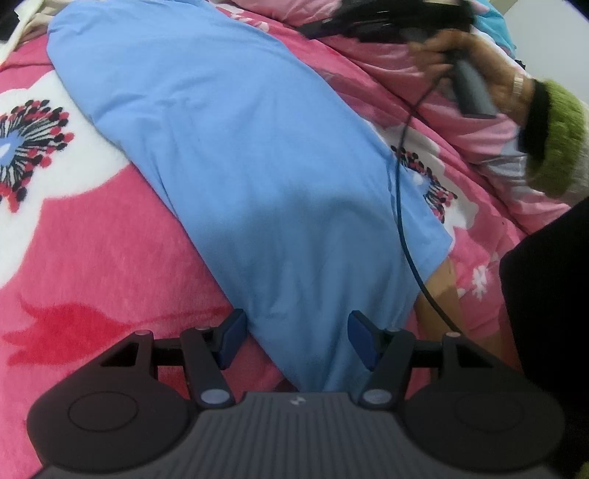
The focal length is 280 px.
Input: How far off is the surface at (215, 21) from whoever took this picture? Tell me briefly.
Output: Roughly 24.5 cm from the viewpoint.
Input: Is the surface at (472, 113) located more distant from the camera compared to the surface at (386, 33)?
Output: nope
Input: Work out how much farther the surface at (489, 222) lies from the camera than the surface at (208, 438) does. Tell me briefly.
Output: 29.6 cm.
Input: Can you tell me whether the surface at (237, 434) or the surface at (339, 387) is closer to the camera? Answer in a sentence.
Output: The nearer one is the surface at (237, 434).
